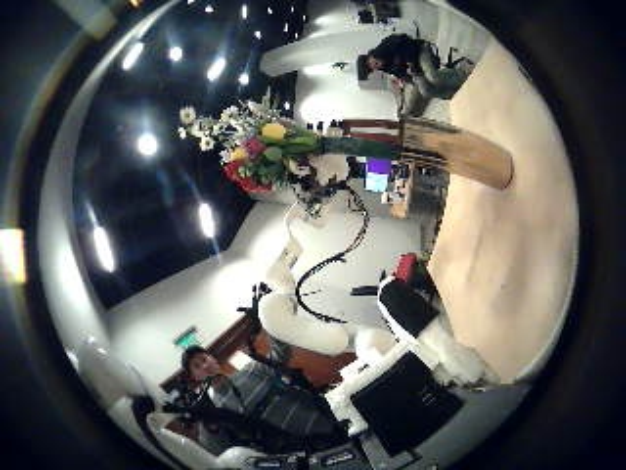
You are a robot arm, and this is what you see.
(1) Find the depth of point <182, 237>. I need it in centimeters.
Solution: 257 cm.
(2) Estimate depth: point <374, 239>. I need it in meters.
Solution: 2.62 m.
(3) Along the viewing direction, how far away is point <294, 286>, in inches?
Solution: 20 in.
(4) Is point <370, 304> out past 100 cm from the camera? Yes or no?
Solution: Yes.
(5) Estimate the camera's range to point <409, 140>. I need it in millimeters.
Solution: 229 mm.
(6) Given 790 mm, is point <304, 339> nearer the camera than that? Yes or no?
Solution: Yes.
